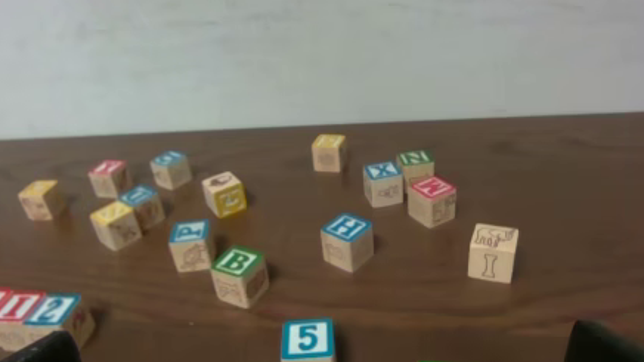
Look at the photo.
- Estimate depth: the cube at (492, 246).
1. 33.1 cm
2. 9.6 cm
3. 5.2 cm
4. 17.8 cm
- 1. 33.1 cm
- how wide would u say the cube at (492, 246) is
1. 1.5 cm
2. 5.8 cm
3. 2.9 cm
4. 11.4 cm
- 3. 2.9 cm
